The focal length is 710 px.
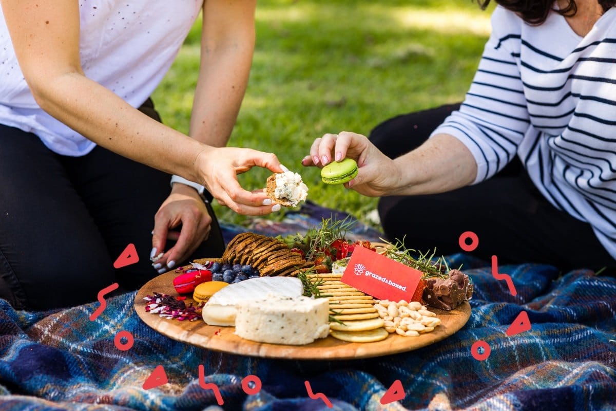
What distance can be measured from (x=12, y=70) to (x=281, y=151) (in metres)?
2.28

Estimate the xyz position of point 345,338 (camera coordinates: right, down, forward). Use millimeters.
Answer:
(97, 343, 1820)

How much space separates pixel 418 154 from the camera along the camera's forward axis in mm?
2684

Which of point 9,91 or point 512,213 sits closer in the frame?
point 9,91

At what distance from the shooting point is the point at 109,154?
2.83 metres

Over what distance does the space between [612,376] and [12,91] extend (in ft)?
7.32

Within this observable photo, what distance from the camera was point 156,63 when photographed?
2.85 m

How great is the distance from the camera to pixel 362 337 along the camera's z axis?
182cm

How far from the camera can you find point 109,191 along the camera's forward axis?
9.14 ft

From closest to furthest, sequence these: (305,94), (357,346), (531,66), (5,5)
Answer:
(357,346), (5,5), (531,66), (305,94)

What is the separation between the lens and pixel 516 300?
2.77 metres

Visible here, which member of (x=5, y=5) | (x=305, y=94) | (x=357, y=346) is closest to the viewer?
(x=357, y=346)

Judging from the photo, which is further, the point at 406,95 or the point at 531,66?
the point at 406,95

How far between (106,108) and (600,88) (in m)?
1.72

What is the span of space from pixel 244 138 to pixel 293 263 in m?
2.86

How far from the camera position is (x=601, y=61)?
2521 millimetres

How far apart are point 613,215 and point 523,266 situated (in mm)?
431

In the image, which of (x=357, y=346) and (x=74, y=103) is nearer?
(x=357, y=346)

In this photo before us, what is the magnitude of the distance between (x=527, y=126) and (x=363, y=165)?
3.27 feet

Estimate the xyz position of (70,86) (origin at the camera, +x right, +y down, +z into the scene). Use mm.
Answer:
(-754, -377, 2242)

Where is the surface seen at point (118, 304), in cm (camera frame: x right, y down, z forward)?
(-63, 33, 234)

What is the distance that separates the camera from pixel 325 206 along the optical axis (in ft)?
12.7

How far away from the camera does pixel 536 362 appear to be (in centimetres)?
220
